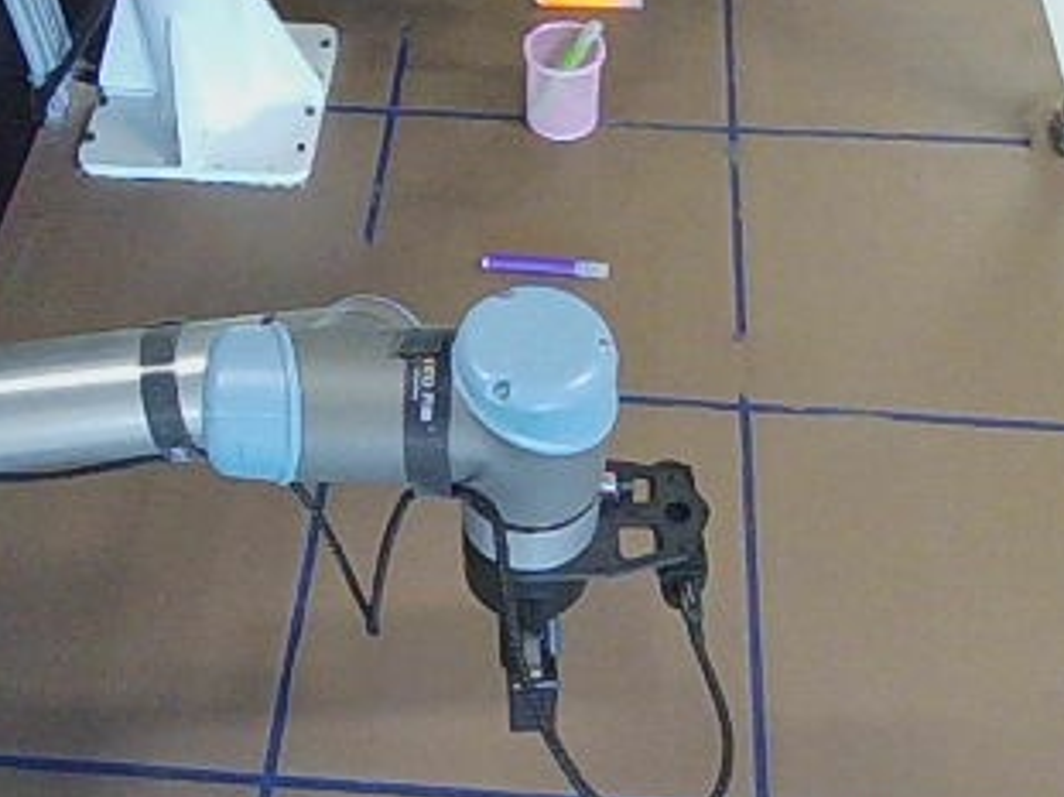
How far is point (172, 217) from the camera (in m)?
1.383
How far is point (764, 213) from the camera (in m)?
1.394
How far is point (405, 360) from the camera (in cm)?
58.6
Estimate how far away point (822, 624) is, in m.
1.104
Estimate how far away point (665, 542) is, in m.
0.685
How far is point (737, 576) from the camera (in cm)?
113.2
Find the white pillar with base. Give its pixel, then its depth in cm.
(203, 80), 138.3 cm
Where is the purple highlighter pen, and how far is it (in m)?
(579, 268), 1.335 m
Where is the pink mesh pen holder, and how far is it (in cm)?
(562, 76), 138.2 cm
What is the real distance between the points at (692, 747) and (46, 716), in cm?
53.8
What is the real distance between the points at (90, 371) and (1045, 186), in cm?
111.5
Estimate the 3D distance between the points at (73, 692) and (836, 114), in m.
1.042
